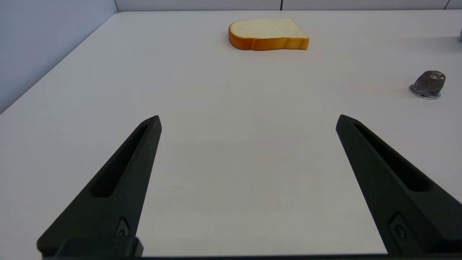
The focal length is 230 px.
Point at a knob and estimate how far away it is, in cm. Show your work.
Position in the image: (427, 83)
Opposite edges: (422, 97), (431, 70)
Size in pixels = sqrt((431 - 422)^2 + (97 - 70)^2) = 28 px
Real size: about 3.5 cm
Distance from the camera = focal length * real size / size in pixels = 230 * 3.5 / 28 = 28.8 cm
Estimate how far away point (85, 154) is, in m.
0.233
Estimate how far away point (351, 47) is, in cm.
41.3
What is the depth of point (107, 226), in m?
0.065
